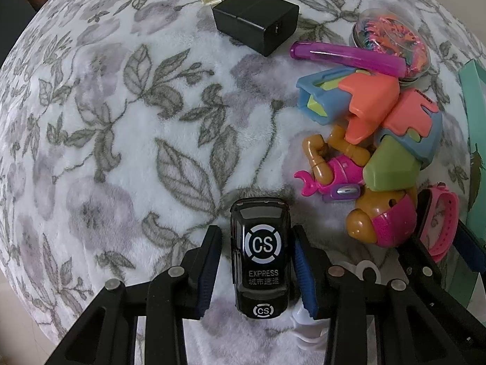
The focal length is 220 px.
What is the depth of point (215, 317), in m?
0.117
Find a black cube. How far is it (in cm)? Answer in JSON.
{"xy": [261, 20], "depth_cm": 11.2}
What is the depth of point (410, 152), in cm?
9.6
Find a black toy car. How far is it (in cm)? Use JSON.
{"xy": [261, 222], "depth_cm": 10.0}
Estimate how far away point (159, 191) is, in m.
0.127
